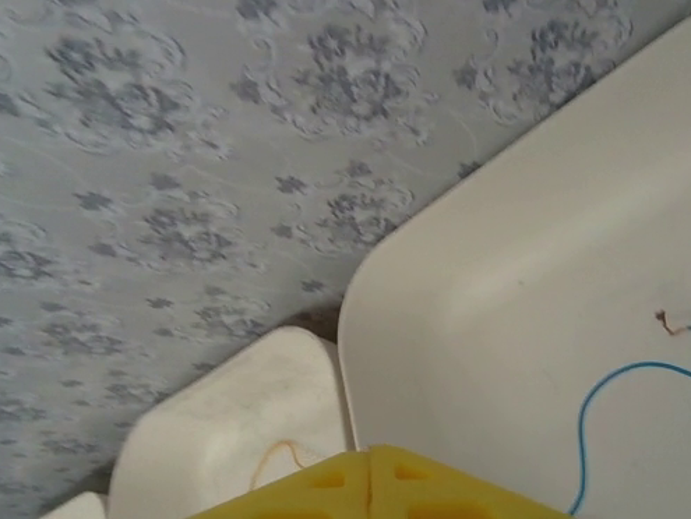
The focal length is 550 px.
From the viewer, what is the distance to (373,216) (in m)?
0.282

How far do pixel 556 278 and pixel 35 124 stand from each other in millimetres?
249

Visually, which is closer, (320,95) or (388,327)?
(320,95)

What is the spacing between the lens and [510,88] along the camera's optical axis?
228mm

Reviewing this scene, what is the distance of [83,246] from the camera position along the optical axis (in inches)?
10.39

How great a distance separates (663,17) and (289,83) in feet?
0.491

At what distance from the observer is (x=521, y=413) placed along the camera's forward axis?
0.916ft

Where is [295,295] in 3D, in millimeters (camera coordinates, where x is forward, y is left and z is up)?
(329, 30, -21)

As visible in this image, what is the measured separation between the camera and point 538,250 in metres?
0.286

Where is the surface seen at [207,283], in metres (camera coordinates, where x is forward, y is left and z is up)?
(0.305, 0.076, -0.014)

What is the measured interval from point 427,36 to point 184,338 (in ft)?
0.780

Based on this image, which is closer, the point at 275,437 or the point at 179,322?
the point at 179,322

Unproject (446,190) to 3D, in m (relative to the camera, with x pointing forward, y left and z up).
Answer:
(0.274, -0.051, 0.035)

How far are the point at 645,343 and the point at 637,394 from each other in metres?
0.024

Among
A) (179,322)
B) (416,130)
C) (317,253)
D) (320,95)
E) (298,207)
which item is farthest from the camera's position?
(179,322)

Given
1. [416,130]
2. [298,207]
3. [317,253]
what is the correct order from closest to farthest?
[416,130] → [298,207] → [317,253]

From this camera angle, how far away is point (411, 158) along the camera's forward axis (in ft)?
0.825

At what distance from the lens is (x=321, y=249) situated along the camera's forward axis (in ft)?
0.971

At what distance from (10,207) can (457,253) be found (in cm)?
21.0

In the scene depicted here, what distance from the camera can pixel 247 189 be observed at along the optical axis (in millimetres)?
251

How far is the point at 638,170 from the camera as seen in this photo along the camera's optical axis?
253mm

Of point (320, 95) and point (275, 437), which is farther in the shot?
point (275, 437)

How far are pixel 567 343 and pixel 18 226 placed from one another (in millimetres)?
266
